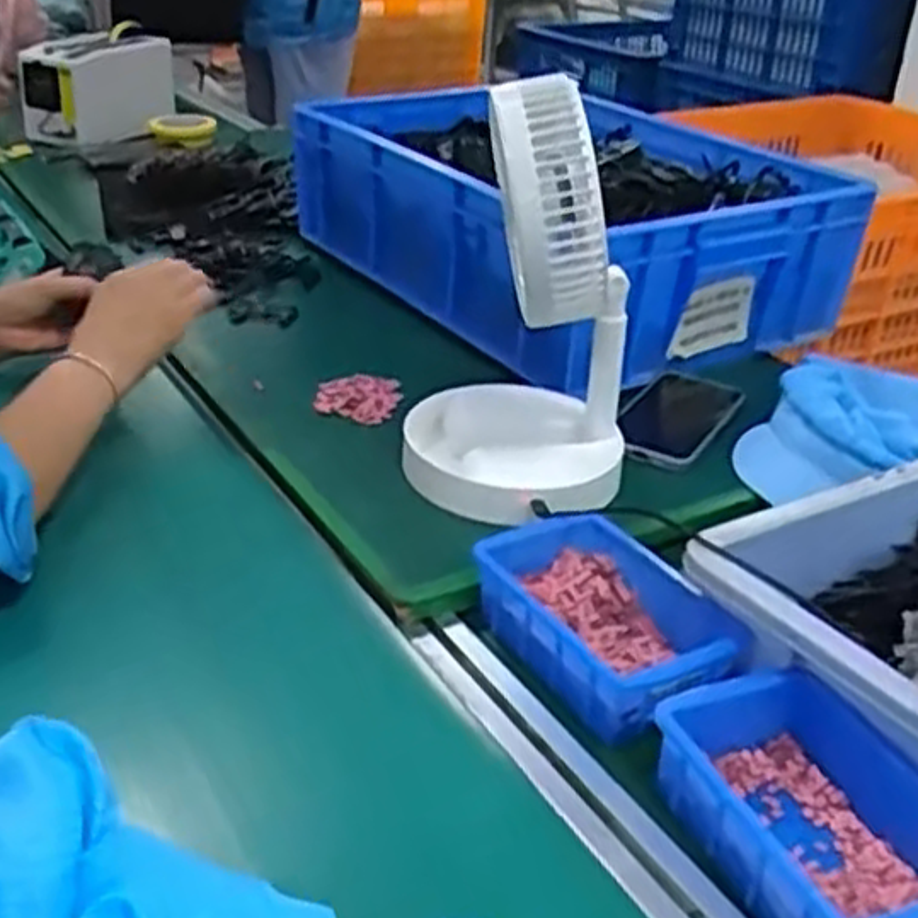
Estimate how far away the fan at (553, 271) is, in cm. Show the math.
Endpoints: (523, 80), (509, 525)
True span: about 30.3 cm
Apparent span = sqrt((523 - 509)^2 + (525 - 80)^2) = 445 px
Focal length: about 1100 px
Depth = focal length * true span / apparent span = 1100 * 30.3 / 445 = 74.9 cm
